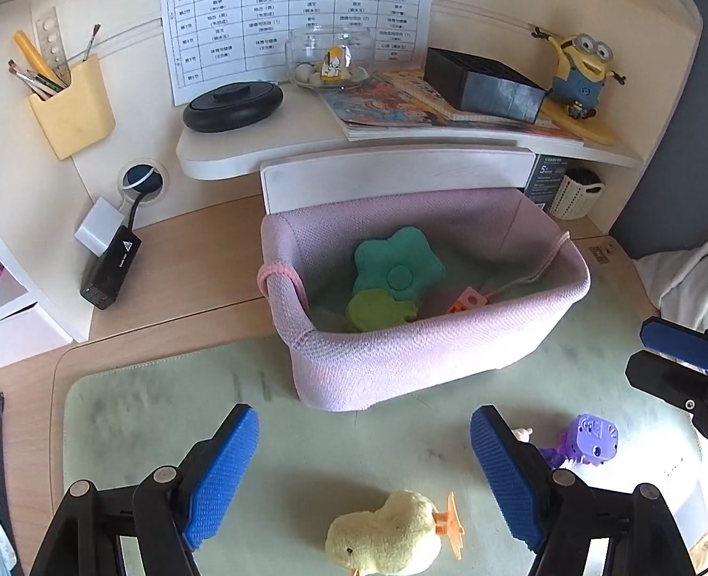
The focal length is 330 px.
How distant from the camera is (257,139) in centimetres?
21.7

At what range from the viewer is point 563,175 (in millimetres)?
373

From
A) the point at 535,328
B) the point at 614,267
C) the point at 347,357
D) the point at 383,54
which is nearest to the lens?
the point at 347,357

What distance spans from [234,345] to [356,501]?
0.170 meters

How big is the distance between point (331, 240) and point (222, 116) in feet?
0.451

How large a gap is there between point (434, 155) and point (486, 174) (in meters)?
0.060

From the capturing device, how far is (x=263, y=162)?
21.3cm

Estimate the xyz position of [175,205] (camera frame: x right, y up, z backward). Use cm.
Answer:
(-23.8, 11.4, -38.1)

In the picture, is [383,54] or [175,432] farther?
[383,54]

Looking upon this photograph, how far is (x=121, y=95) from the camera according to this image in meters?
0.239

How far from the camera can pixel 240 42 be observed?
0.824ft

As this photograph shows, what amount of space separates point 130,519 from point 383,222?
257mm

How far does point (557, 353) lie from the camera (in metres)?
0.286

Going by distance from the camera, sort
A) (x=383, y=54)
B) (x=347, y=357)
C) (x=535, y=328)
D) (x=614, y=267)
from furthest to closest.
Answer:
(x=614, y=267), (x=383, y=54), (x=535, y=328), (x=347, y=357)

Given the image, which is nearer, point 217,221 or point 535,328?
point 535,328

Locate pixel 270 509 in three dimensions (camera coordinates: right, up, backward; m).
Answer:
(-0.063, -0.161, -0.194)

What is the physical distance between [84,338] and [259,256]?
22.8 centimetres

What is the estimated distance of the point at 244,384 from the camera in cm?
25.6

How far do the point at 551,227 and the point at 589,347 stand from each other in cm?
15.9

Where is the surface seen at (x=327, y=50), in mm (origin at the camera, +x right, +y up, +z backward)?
(-24, 210, -232)

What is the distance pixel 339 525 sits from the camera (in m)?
0.163

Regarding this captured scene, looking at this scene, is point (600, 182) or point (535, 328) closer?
point (535, 328)

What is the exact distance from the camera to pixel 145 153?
30.7 centimetres
